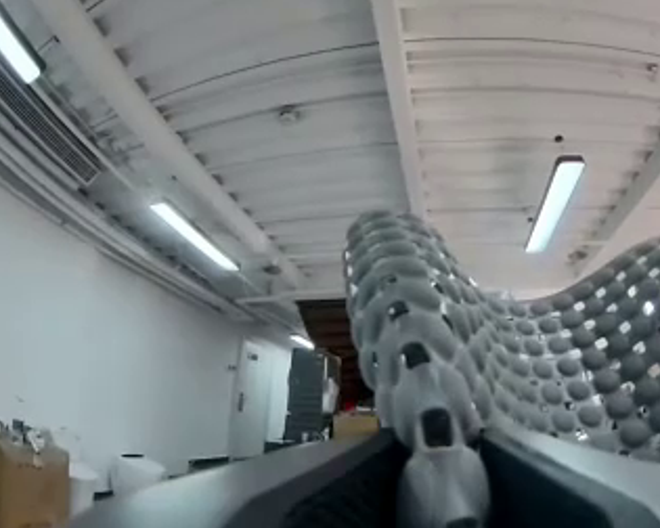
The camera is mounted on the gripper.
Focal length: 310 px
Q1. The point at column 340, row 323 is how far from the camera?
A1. around 4.57 m

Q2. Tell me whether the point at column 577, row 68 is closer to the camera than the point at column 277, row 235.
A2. yes

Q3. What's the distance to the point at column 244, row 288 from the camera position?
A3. around 4.44 m

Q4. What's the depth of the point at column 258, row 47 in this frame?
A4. around 1.59 m

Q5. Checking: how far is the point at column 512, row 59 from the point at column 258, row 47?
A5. around 1.35 m

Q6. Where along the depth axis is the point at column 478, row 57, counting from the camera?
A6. around 1.37 m

